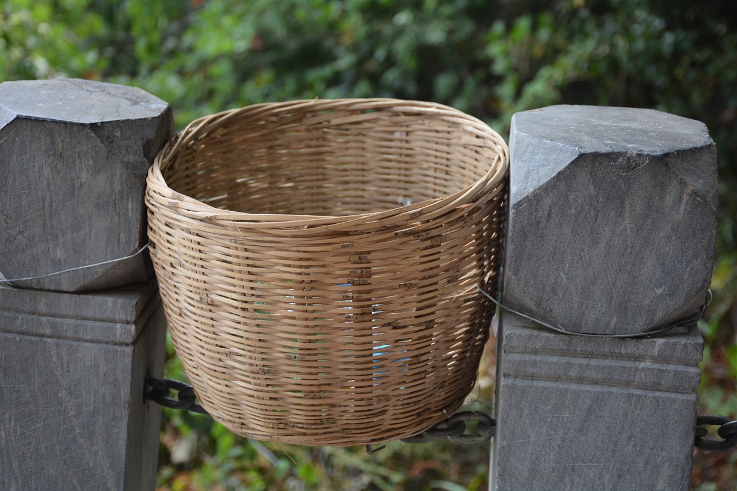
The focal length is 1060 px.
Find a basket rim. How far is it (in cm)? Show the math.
Position in the image: (326, 222)
Edges: (149, 178), (508, 160)
Apparent span = sqrt((508 - 149)**2 + (178 - 160)**2) = 359 px
Real span ~ 29.0 cm
Distance from the camera = focal length * real span / apparent span = 1060 * 29.0 / 359 = 85.6 cm
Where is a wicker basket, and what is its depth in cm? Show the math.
Position in the image: (329, 264)
Edges: (190, 379), (488, 128)
Apparent span = sqrt((488 - 190)**2 + (379 - 128)**2) = 390 px
Real span ~ 31.8 cm
Distance from the camera = focal length * real span / apparent span = 1060 * 31.8 / 390 = 86.4 cm
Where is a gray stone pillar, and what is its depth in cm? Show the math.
Position in the image: (603, 282)
Edges: (585, 488), (620, 108)
Apparent span = sqrt((620 - 585)**2 + (488 - 108)**2) = 382 px
Real span ~ 30.1 cm
Distance from the camera = focal length * real span / apparent span = 1060 * 30.1 / 382 = 83.5 cm
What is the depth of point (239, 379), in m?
0.865
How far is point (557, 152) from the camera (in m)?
0.818
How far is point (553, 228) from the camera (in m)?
0.816
